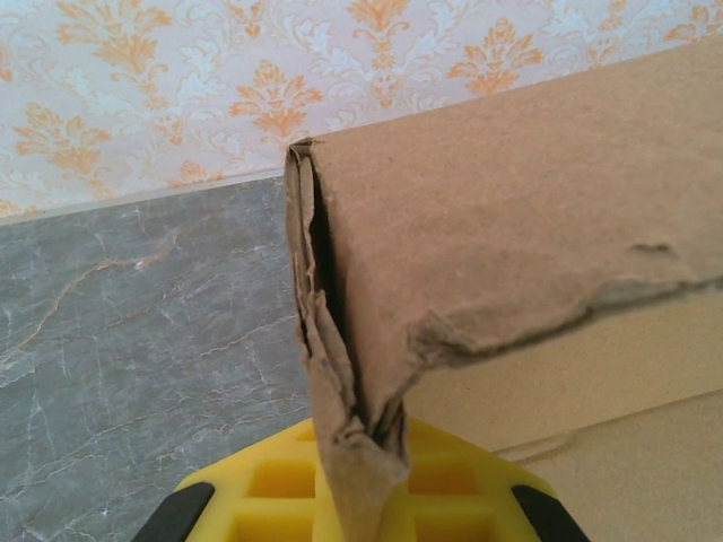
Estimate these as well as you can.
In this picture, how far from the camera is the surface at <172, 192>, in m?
0.304m

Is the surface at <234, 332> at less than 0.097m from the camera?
no

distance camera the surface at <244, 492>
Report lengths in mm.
62mm

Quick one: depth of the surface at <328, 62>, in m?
0.268m

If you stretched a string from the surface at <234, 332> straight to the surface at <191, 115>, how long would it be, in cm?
14.6cm

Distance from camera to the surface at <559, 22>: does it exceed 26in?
no

